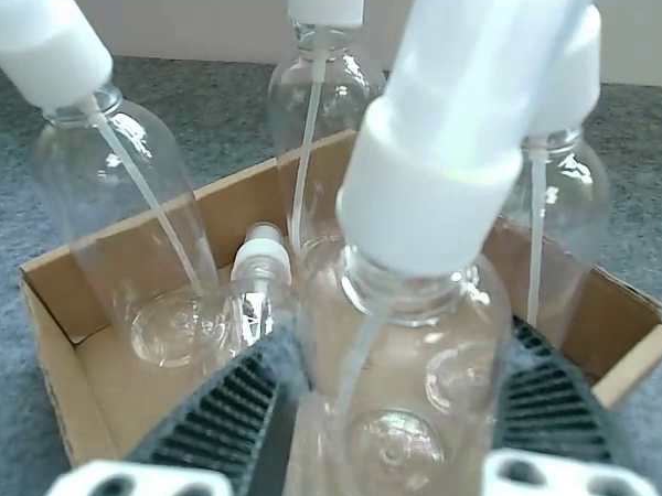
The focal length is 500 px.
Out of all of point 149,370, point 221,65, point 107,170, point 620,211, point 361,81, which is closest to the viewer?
point 107,170

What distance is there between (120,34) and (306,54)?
0.329 metres

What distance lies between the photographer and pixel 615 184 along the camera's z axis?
0.247 metres

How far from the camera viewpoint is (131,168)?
137 millimetres

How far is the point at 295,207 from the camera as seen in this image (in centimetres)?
19.5

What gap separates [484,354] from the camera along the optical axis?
0.097 metres

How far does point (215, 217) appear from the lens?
20.6cm

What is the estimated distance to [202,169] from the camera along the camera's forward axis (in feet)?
0.894

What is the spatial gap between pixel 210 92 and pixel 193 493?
0.985 feet

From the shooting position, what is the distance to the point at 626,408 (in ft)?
0.542

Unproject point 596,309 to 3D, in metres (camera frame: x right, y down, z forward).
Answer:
(0.087, 0.020, 0.164)

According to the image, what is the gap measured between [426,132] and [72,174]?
0.106m

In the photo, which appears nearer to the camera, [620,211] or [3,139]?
[620,211]

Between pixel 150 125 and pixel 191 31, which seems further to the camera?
pixel 191 31

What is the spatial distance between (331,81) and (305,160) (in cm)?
3.0

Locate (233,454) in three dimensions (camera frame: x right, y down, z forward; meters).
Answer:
(-0.018, 0.037, 0.090)

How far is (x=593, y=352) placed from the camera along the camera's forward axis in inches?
6.79

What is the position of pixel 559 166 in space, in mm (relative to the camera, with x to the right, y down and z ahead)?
(51, -18, 111)

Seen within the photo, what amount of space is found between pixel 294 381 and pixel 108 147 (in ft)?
0.258

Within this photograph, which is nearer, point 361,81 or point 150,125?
point 150,125

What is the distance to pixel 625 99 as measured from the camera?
0.301m

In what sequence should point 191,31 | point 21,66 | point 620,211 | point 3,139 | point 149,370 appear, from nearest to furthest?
point 21,66, point 149,370, point 620,211, point 3,139, point 191,31

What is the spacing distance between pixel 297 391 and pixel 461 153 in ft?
0.210
